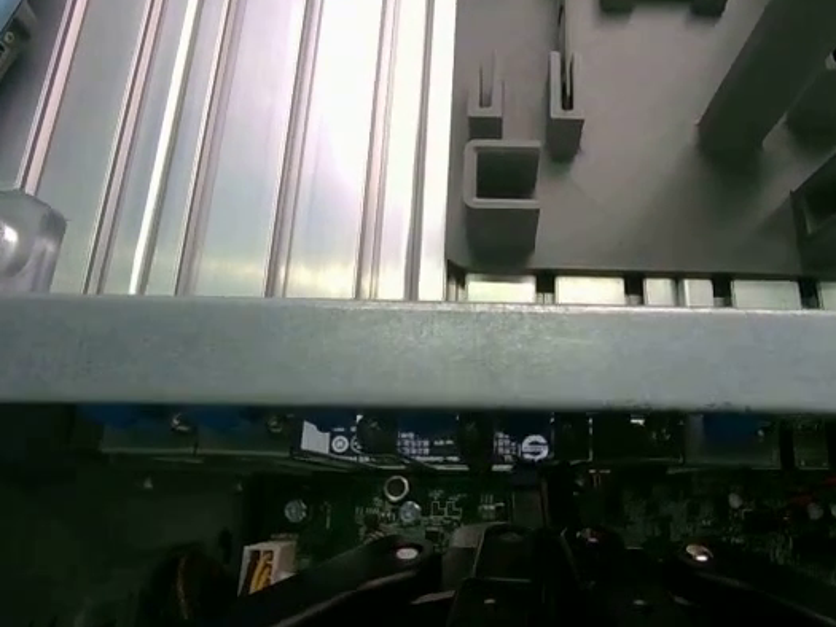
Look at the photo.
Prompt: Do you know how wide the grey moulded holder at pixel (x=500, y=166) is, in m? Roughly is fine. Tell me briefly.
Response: The grey moulded holder at pixel (x=500, y=166) has a width of 0.03 m.

